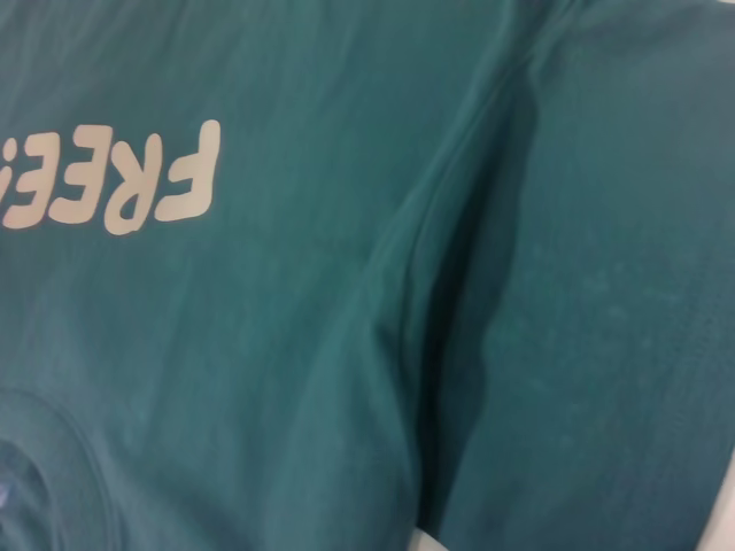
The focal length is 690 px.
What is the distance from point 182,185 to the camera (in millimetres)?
323

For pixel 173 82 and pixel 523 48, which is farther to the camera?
pixel 173 82

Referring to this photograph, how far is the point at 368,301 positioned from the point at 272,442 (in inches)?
2.73

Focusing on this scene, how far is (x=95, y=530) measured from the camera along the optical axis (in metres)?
0.284

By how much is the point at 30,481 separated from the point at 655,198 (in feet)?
0.926

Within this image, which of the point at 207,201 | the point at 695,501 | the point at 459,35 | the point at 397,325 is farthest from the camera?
the point at 207,201

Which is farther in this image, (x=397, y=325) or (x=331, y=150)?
(x=331, y=150)

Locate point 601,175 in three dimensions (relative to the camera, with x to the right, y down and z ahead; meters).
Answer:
(0.073, -0.033, 0.225)

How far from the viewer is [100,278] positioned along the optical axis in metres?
0.333

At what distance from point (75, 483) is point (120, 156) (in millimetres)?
158

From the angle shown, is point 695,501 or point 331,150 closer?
point 695,501

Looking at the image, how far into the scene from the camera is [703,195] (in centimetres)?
20.8

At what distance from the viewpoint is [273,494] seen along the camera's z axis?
0.809ft

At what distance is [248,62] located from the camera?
32.6cm

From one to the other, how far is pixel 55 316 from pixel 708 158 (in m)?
0.291

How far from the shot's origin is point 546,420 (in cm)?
21.0

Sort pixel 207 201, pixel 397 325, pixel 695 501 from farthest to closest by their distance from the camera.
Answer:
pixel 207 201 > pixel 397 325 > pixel 695 501

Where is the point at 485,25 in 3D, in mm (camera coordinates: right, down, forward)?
(42, -95, 263)

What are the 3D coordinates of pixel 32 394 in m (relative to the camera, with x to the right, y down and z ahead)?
(-0.161, 0.055, 0.331)

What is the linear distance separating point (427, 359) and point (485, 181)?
0.212ft

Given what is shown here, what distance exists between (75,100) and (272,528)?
26.9cm

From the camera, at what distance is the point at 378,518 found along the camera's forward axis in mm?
209

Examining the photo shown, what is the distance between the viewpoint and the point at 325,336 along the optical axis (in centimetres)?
25.8
